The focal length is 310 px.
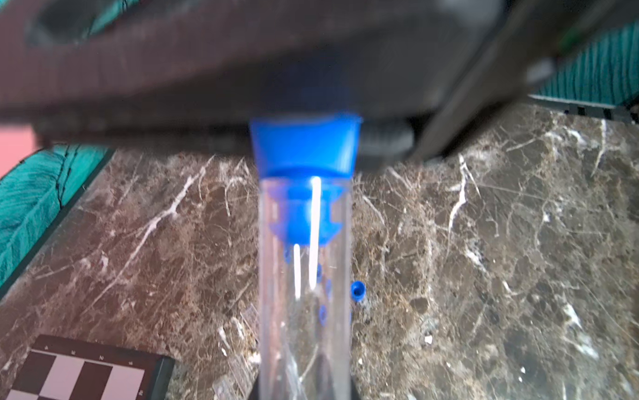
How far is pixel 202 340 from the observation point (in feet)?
1.05

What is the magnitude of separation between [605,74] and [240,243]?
0.55 metres

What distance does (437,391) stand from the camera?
0.951 ft

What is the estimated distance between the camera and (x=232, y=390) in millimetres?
296

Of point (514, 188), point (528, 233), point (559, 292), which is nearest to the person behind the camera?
point (559, 292)

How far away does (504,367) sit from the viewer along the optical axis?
297 millimetres

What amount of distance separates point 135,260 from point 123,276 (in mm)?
22

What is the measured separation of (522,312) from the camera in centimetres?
31.9

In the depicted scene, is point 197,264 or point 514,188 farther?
point 514,188

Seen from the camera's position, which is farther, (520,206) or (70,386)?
(520,206)

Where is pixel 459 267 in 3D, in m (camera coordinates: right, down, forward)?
(0.147, 0.067, 0.344)

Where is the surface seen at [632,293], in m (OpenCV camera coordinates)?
(0.297, 0.083, 0.322)

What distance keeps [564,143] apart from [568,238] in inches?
5.01

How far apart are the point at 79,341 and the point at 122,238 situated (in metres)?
0.12

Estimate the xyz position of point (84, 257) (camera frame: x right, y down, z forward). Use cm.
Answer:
(-29.8, 6.7, 37.4)

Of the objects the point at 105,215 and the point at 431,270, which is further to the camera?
the point at 105,215

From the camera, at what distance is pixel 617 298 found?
0.32 metres

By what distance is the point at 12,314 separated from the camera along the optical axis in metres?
0.34

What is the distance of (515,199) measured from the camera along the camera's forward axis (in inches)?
14.94

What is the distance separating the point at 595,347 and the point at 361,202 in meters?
0.25

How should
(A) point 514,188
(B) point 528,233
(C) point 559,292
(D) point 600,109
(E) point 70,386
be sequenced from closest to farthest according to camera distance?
(E) point 70,386 → (C) point 559,292 → (B) point 528,233 → (A) point 514,188 → (D) point 600,109

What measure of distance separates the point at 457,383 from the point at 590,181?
27.3cm

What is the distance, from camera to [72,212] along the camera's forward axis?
1.338ft
